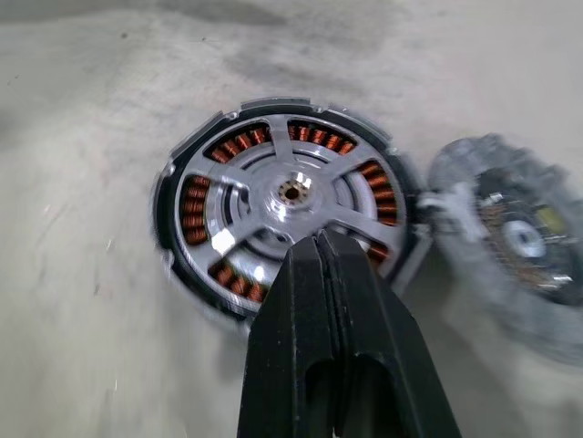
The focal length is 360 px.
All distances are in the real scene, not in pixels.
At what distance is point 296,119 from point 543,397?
0.450 ft

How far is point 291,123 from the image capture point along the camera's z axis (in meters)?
0.147

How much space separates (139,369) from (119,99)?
139 mm

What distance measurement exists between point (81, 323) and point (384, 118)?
6.72 inches

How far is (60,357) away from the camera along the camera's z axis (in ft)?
0.415

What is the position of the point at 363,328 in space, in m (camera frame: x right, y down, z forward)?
(0.013, 0.019, 0.061)

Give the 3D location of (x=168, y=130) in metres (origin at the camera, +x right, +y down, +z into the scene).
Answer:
(-0.060, -0.044, 0.182)

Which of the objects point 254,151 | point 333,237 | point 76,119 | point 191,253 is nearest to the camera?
point 333,237

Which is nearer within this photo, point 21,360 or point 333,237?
point 333,237

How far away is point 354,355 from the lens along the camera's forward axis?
5.8cm

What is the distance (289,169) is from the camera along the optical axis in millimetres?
134

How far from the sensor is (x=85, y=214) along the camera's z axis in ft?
0.510

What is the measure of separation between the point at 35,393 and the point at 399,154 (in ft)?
0.510

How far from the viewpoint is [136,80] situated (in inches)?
7.82

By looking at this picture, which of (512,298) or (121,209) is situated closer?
(512,298)

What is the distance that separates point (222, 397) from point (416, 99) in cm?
17.9

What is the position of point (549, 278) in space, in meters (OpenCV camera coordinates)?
(0.098, 0.023, 0.132)

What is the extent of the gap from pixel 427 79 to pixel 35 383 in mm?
236

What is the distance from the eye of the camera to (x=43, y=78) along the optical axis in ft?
0.646

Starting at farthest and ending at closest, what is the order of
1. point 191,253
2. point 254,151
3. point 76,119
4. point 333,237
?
1. point 76,119
2. point 254,151
3. point 191,253
4. point 333,237

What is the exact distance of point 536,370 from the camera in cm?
13.0

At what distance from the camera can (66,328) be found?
0.131 metres
